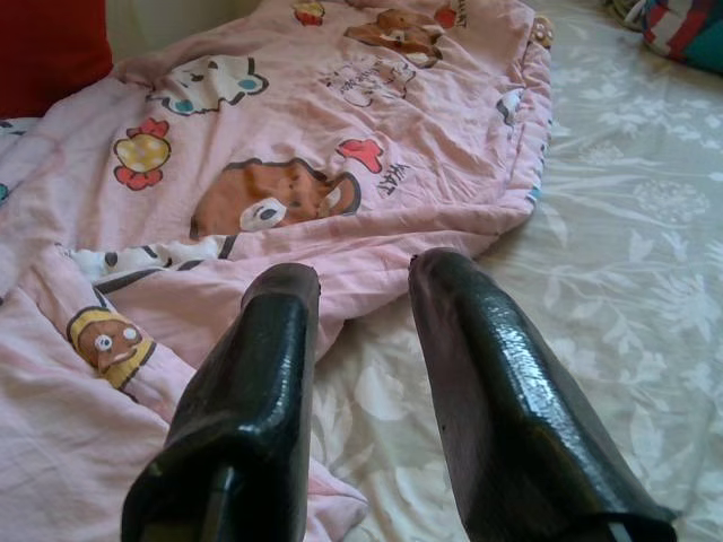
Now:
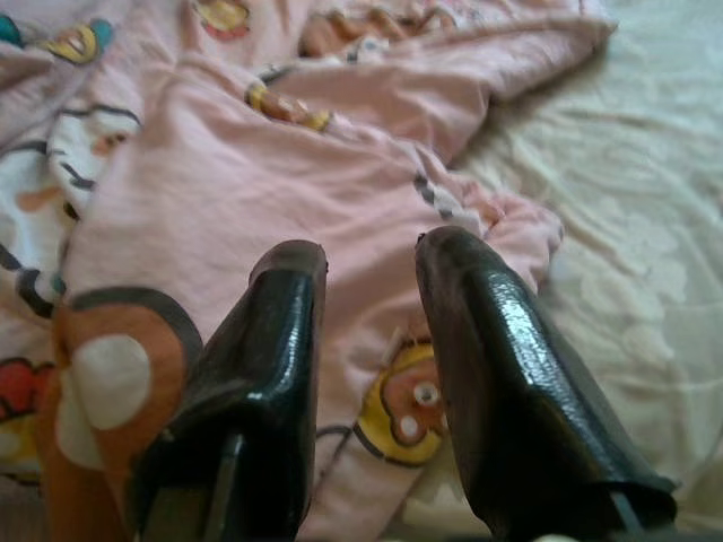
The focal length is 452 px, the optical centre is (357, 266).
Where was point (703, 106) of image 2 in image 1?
[593, 327]
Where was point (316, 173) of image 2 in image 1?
[91, 449]
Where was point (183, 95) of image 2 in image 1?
out of view
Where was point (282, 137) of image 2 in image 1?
[73, 398]
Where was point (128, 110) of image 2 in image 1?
out of view
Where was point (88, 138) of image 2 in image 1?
out of view
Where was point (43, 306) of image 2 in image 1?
out of view
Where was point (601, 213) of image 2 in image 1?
[416, 486]
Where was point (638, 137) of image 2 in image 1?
hidden
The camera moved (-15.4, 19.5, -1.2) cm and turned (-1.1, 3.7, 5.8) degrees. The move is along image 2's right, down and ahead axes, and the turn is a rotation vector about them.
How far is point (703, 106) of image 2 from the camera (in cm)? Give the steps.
Same point in image 1: (593, 327)
Lens distortion: small
Corrected for the turn = (593, 327) rotated by (1.1, -3.7, -5.8) degrees = (561, 295)
Disparity in y = 295 - 106 = 189 px
Pixels from centre = 295 - 266 = 29 px
Depth = (focal length * move down - pixels from centre * move ahead) / disparity = (452 * 19.5 - 29 * (-1.2)) / 189 = (8814 - (-34.8)) / 189 = 8848.8 / 189 = 46.8 cm
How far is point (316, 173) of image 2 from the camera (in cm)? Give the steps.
Same point in image 1: (91, 449)
Lens distortion: small
Corrected for the turn = (91, 449) rotated by (1.1, -3.7, -5.8) degrees = (73, 474)
Disparity in y = 474 - 173 = 301 px
Pixels from centre = 474 - 266 = 208 px
Depth = (focal length * move down - pixels from centre * move ahead) / disparity = (452 * 19.5 - 208 * (-1.2)) / 301 = (8814 - (-249.6)) / 301 = 9063.6 / 301 = 30.1 cm
